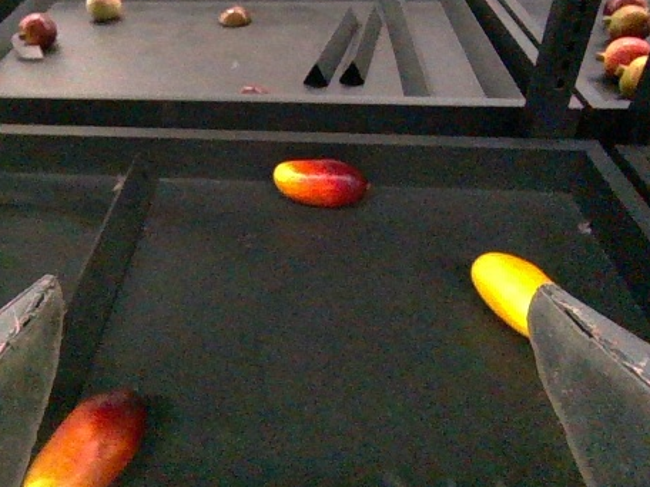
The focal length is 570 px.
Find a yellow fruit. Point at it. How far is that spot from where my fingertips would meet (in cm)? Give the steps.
Where the fingertips would meet: pixel (293, 300), depth ≈ 10.0 cm
Yellow fruit: pixel (508, 286), depth ≈ 58.5 cm
Ahead = object depth - fingertip depth = 58.5 - 10.0 = 48.5 cm
Right of the fingertips ≈ 26.1 cm
Down from the fingertips ≈ 9.5 cm
Distance = √(ahead² + right² + down²) = √(48.5² + 26.1² + 9.5²) = 55.9 cm
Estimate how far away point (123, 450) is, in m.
0.463
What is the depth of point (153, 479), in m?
0.465
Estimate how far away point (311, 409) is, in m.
0.529
